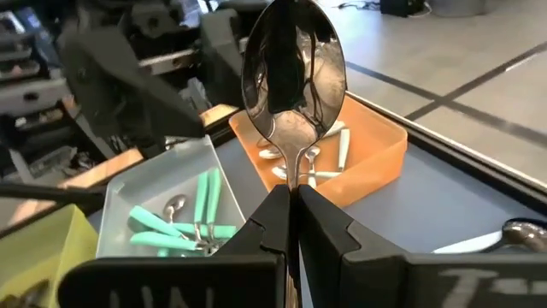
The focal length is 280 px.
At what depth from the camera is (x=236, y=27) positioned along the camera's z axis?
0.20 metres

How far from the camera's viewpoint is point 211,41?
167 mm

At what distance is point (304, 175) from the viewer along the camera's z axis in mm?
423

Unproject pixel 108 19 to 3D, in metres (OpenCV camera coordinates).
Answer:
(-0.100, -0.082, 0.168)

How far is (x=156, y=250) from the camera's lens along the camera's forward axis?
40.8 cm

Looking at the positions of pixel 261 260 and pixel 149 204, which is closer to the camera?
pixel 261 260

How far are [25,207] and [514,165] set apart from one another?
1.84 metres

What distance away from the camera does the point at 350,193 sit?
1.154 feet

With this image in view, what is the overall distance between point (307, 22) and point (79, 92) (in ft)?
0.40

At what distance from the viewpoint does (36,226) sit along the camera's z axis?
0.44 m

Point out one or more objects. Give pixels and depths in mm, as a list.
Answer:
- dark shiny spoon (294, 77): 103 mm
- orange tray (375, 158): 330 mm

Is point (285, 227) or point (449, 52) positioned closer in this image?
point (285, 227)

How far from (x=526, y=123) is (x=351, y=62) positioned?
1.55 metres

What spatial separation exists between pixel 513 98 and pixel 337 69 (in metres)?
2.11

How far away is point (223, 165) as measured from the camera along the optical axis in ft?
1.74

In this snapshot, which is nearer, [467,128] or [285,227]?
[285,227]

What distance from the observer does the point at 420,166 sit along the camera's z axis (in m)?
0.38

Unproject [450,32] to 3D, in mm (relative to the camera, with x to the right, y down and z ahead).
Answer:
(1651, -1124, 2541)
